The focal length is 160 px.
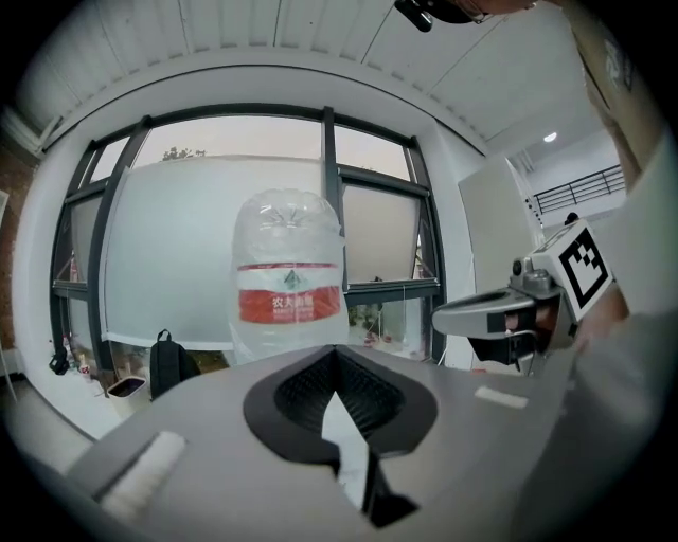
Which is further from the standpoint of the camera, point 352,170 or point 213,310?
point 352,170

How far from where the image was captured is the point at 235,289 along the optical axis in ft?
0.863

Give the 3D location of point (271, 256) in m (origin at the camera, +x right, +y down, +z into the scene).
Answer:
(-0.104, -0.019, 0.251)

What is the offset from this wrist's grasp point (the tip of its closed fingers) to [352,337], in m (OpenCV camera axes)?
(0.111, 0.439, 0.972)

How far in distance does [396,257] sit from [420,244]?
305 mm

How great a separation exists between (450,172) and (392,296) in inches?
45.09

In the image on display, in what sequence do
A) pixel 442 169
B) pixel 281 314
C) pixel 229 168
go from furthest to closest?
pixel 442 169
pixel 229 168
pixel 281 314

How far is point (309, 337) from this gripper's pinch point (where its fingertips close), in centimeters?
16.8

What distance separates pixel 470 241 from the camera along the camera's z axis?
37.63 inches

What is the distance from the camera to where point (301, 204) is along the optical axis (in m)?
0.289

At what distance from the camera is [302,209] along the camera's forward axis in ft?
0.945

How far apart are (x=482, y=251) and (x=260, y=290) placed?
51.49 inches

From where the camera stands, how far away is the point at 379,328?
1.182 meters

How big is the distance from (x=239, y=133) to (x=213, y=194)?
1.925 ft

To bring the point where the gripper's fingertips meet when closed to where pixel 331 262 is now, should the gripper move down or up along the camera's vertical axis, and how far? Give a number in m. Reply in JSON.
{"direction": "up", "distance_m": 0.066}

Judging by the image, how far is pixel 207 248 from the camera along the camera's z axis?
0.784 meters

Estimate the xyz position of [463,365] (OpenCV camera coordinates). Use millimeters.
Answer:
(994, 760, 931)

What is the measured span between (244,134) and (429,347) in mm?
2365

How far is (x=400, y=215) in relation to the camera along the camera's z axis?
1.275m

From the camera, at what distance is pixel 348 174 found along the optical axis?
0.994m

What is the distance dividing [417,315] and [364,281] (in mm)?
681

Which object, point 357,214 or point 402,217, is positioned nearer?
point 357,214

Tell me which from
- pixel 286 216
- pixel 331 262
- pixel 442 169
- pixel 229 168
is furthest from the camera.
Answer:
pixel 442 169

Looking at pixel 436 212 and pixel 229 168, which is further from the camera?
pixel 436 212

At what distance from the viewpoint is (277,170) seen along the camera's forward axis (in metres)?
0.941

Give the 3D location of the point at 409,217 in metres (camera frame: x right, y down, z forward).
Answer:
(0.654, -0.450, 1.306)

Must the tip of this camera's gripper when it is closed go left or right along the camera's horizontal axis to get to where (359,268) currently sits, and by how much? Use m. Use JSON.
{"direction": "right", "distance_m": 0.165}
